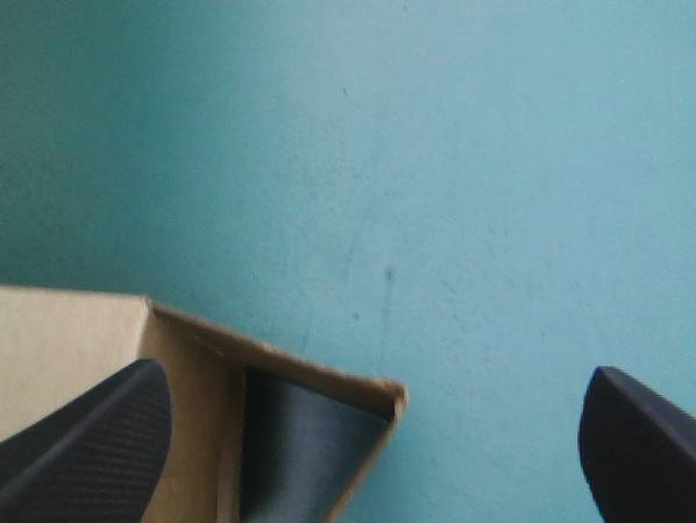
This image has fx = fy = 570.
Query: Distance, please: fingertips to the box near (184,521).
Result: Approx. 230 mm
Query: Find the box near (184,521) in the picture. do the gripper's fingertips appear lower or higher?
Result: Higher
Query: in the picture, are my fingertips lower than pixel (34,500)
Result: No
